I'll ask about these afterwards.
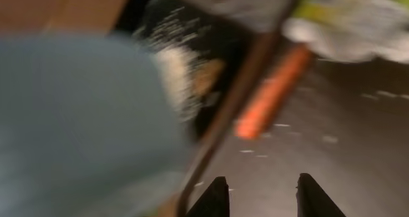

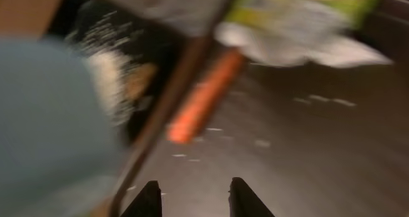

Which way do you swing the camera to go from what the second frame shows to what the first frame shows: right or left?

left

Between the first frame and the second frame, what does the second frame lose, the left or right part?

left

